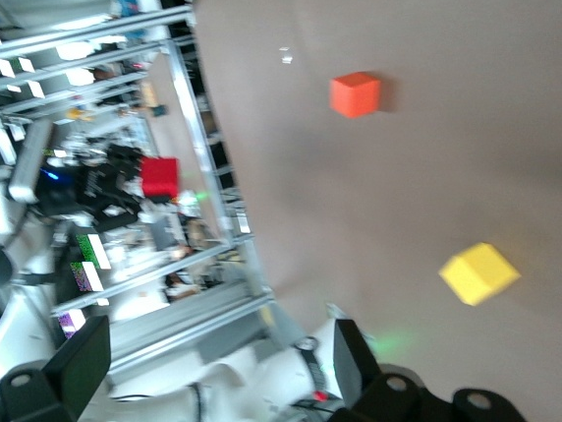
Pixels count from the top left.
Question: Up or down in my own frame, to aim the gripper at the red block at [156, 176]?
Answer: Shift up.

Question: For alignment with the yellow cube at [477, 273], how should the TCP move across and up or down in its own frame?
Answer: You'd move 0.284 m right and 0.075 m down.

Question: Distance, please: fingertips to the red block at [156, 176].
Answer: approx 0.311 m

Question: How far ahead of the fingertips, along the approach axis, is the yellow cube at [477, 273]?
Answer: About 0.274 m.

